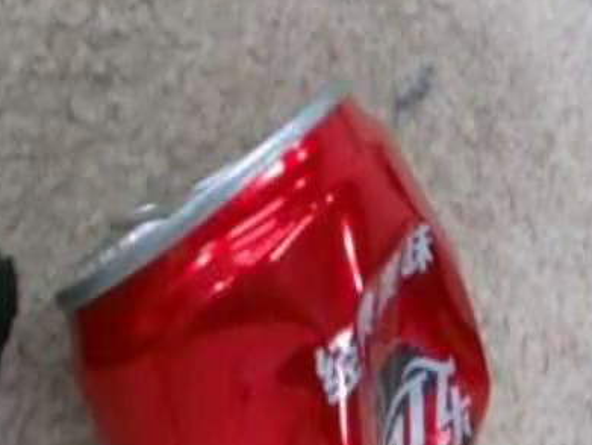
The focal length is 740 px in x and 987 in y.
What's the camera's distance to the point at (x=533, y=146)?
approx. 20.8 cm
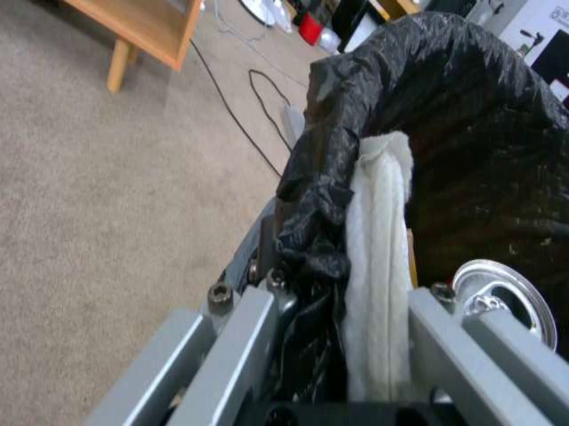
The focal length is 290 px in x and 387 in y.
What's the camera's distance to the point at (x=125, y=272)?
approx. 57.0 cm
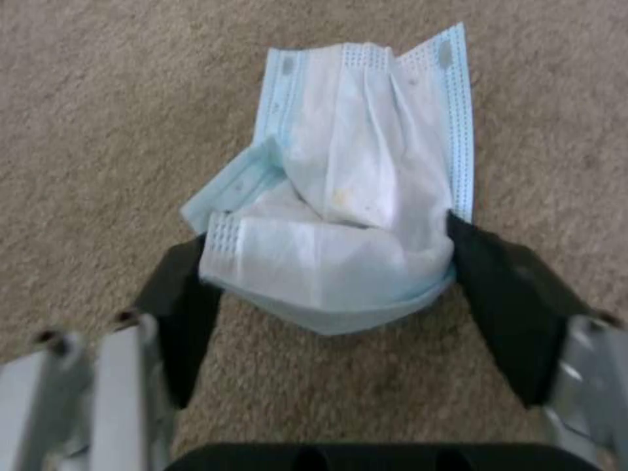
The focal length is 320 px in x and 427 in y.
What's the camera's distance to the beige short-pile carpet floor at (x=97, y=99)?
approx. 17.8 cm
